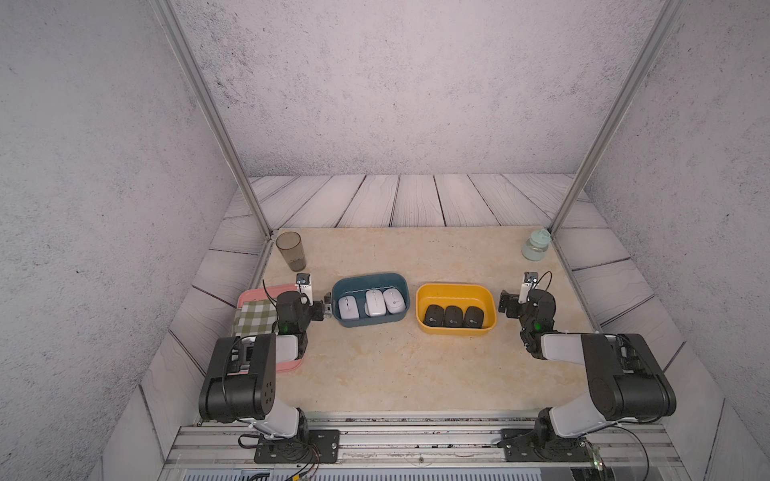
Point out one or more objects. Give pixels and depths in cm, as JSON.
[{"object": "aluminium rail frame", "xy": [426, 447], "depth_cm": 75.5}, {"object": "brown translucent cup", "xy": [288, 243], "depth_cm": 101.3}, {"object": "pale green glass jar", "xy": [533, 249], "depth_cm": 109.1}]
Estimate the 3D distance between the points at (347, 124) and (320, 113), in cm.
8.6
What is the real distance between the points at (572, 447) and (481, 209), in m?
0.807
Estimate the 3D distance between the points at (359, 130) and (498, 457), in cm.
98.4
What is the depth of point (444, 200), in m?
1.173
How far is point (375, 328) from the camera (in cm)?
96.7
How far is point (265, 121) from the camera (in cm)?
93.6
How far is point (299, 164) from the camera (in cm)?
105.5
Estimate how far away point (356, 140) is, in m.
0.992
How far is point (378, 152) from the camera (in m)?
1.026
